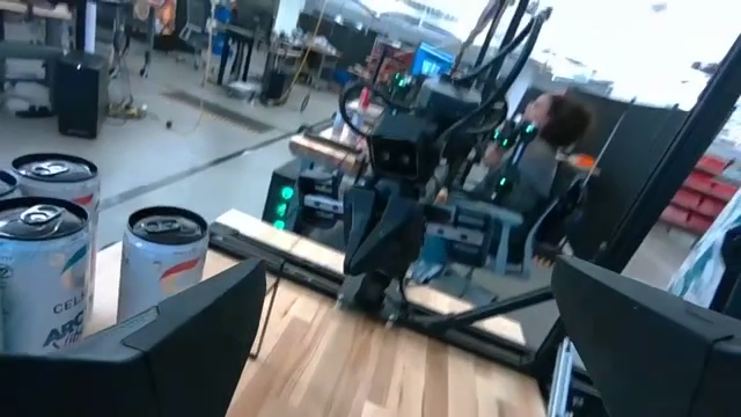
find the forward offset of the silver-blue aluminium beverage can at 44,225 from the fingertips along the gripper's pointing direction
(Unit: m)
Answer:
around 0.119 m
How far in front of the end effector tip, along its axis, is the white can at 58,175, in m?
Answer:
around 0.184 m
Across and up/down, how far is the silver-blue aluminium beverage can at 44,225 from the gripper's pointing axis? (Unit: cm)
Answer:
left by 21.7 cm, down by 3.2 cm
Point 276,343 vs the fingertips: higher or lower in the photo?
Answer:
lower
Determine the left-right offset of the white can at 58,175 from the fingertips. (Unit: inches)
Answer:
left by 10.1 in
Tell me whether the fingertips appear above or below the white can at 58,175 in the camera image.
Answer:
below
